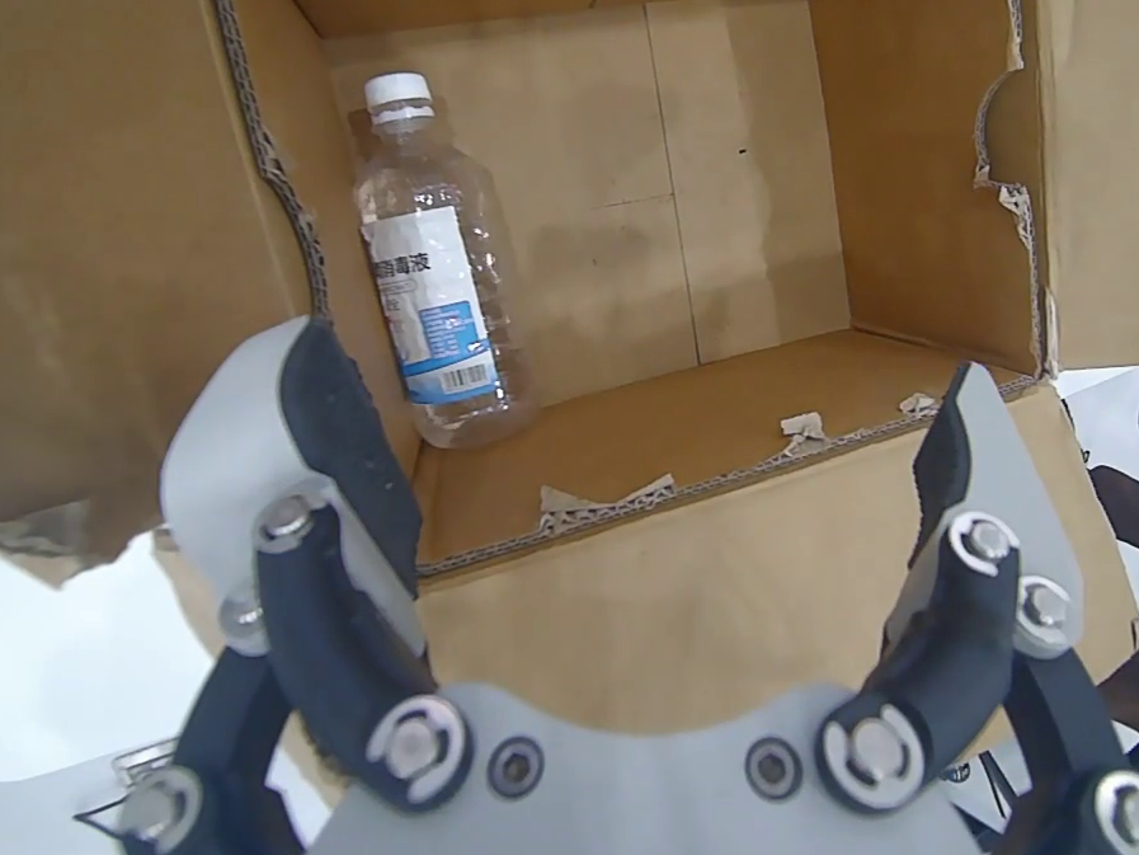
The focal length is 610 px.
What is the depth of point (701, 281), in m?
0.39
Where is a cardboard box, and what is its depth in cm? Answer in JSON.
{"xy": [833, 89], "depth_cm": 37.7}
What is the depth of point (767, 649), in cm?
22.7
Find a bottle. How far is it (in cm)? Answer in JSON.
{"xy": [427, 206], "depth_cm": 28.8}
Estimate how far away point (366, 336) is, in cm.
26.0
